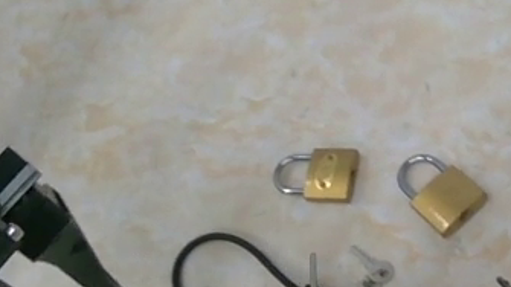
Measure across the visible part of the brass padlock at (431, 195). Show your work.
Physical size: about 3.6 cm
Opposite edges: (416, 211), (457, 170)
Size in the image = sqrt((457 - 416)^2 + (211 - 170)^2) = 58 px
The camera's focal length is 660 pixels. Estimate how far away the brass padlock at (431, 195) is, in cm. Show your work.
Depth = focal length * physical size / size in the image = 660 * 3.6 / 58 = 41.0 cm
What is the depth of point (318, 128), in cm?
47.0
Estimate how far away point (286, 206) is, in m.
0.46
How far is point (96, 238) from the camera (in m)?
0.50
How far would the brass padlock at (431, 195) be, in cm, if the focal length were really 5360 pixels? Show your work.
Depth = focal length * physical size / size in the image = 5360 * 3.6 / 58 = 332.7 cm
